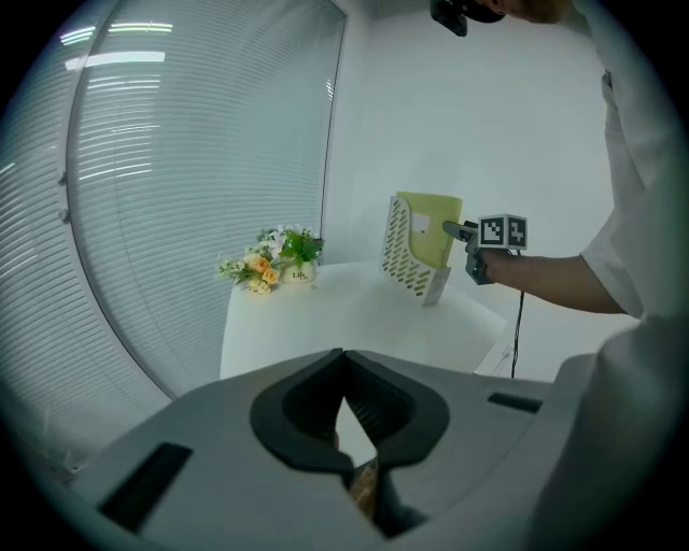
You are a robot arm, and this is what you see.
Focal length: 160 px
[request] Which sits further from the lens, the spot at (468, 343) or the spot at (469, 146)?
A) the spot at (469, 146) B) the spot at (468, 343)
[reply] A
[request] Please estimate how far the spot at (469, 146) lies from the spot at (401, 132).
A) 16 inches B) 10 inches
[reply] A
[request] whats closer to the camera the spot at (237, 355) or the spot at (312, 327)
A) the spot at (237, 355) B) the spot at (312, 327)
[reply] A
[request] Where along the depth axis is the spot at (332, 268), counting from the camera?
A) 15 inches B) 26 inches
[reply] B
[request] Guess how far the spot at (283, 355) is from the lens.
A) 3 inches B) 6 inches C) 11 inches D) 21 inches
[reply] C
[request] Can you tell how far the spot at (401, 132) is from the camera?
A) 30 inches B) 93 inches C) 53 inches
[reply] A
